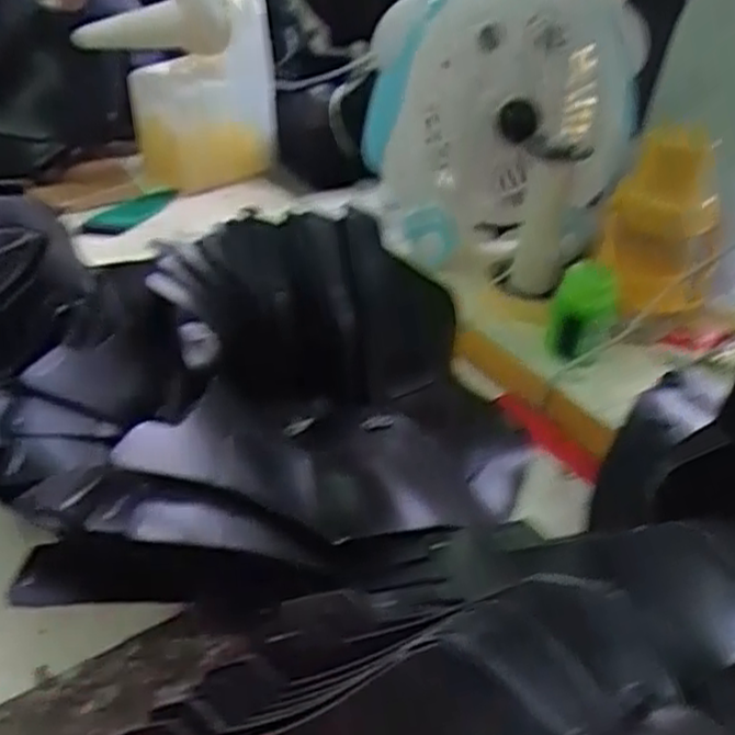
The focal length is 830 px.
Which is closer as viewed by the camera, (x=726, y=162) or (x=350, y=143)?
(x=726, y=162)

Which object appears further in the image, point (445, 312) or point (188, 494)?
point (445, 312)

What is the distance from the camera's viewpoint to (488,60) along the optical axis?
72.1 cm

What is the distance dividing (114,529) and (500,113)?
515 mm

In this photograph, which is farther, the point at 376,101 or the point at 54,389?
the point at 376,101

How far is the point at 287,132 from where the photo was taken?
3.225 ft

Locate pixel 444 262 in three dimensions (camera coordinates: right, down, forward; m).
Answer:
(0.076, -0.103, 0.814)

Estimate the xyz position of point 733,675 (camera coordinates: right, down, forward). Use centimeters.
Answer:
(17.6, 14.8, 39.7)

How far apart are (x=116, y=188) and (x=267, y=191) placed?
6.84 inches

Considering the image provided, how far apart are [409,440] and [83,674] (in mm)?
245

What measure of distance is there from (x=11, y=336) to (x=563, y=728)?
37.6cm

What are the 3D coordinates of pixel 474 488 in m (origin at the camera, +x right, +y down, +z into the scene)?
(0.075, 0.086, 0.582)

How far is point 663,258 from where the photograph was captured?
649 millimetres

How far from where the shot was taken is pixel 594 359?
0.670m

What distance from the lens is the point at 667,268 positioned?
25.73 inches

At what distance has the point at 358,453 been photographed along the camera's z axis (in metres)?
0.540

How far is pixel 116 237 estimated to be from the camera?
855mm

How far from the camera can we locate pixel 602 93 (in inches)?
29.13

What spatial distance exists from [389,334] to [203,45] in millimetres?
473

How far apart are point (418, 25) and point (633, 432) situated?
39.2cm

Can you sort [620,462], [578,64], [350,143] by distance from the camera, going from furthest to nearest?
1. [350,143]
2. [578,64]
3. [620,462]

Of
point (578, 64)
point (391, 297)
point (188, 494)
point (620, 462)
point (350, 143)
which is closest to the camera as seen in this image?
point (188, 494)

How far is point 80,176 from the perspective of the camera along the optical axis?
0.979 meters
